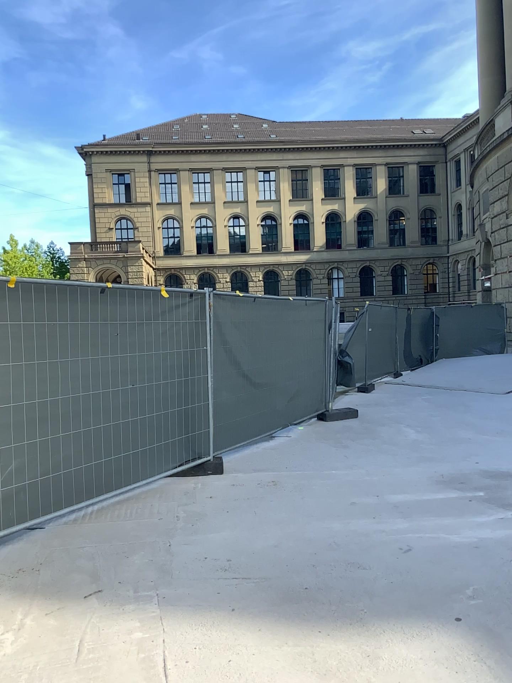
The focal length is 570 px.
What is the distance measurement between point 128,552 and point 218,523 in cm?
80

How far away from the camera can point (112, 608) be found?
3.18 m

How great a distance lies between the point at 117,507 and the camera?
4.86 metres

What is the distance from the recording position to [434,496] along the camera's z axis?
4.97 meters

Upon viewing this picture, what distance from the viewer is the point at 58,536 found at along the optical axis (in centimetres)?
422

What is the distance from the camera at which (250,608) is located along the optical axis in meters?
3.17

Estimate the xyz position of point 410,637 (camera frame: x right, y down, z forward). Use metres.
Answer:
(0.79, 1.53, 2.86)

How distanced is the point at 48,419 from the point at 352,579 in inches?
105

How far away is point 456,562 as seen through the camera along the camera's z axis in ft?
12.2

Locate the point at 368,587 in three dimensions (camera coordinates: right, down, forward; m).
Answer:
(0.68, 1.51, 3.39)

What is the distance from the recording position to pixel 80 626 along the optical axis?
9.82 feet

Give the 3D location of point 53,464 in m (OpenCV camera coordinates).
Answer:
(-1.62, 1.05, 4.56)

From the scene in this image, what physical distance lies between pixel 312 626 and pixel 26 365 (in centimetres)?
290

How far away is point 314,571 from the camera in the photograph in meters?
3.62

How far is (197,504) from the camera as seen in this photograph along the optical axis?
492cm
